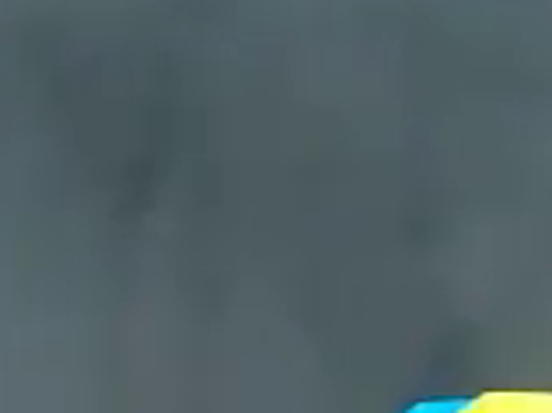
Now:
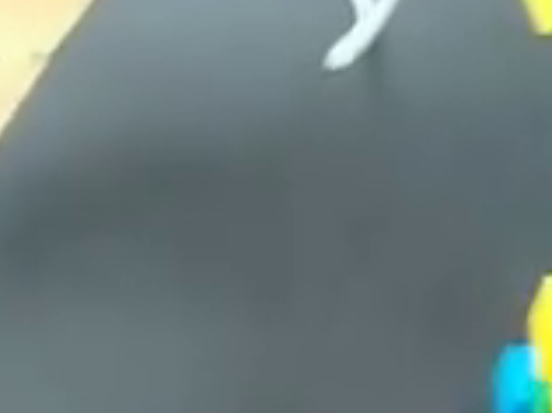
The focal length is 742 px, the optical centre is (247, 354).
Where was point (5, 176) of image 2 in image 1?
out of view
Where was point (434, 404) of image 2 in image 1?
out of view
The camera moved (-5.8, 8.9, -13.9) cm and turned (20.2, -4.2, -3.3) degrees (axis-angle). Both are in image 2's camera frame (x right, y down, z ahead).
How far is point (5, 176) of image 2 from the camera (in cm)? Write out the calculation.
Same point in image 1: out of view, so can't triangulate
Depth by eye ≈ 46.5 cm
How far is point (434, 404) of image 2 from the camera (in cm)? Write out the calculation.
Same point in image 1: out of view, so can't triangulate
Depth by eye ≈ 34.4 cm
